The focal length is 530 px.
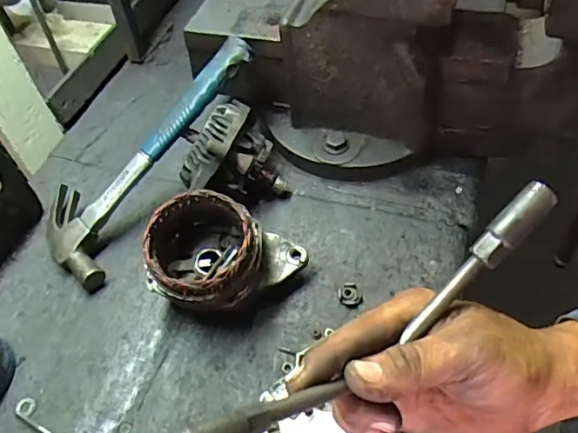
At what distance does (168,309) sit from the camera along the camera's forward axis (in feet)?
1.93

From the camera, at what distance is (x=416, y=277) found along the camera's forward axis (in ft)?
1.95

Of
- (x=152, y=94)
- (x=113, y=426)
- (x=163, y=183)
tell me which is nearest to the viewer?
(x=113, y=426)

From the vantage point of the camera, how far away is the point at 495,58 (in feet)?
1.89

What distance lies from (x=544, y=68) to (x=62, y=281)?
1.948ft

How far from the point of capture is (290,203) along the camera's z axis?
676 mm

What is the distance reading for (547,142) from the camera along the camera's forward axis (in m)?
0.64

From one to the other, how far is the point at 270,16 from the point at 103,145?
315mm

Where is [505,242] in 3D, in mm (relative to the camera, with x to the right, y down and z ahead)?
(111, 13, 269)

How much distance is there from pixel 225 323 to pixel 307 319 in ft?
0.30

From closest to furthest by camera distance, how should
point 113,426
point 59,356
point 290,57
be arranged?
point 113,426, point 59,356, point 290,57

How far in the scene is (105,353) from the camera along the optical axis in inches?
22.26

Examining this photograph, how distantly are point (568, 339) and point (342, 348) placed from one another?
131 millimetres

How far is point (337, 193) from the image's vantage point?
0.68 metres

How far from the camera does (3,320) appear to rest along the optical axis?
23.58 inches

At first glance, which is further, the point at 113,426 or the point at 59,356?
the point at 59,356

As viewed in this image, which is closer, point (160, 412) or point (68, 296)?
point (160, 412)

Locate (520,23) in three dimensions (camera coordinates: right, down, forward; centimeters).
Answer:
(26.8, -22.4, 60.1)

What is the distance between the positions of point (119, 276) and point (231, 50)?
29.8 cm

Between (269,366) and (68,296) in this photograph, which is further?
(68,296)

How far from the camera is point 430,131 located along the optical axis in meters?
0.65

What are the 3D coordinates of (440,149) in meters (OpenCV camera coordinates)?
(0.195, -0.086, 0.676)

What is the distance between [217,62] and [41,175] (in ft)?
0.99
